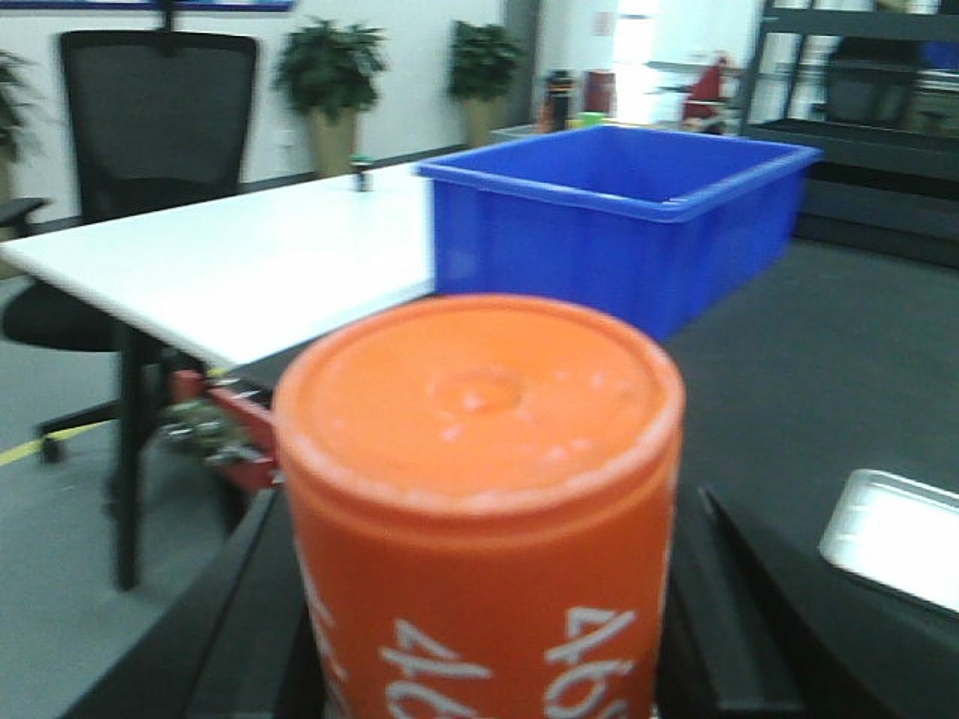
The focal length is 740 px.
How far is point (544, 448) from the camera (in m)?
0.072
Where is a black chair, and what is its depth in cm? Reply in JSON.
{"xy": [143, 135], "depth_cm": 185.6}
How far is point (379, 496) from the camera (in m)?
0.066
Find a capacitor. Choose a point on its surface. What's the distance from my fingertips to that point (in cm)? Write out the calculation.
Where the fingertips would meet: at (478, 519), depth ≈ 12.0 cm
Capacitor: at (480, 496), depth ≈ 6.6 cm
Forward = object depth - fingertip depth = 6.6 - 12.0 = -5.4 cm
Right of the fingertips ≈ 0.0 cm
Down from the fingertips ≈ -1.6 cm
Straight-line distance = √(forward² + right² + down²) = √((-5.4)² + 0.0² + (-1.6)²) = 5.6 cm
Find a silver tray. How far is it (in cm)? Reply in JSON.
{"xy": [899, 541], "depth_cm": 55.2}
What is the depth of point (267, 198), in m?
1.639
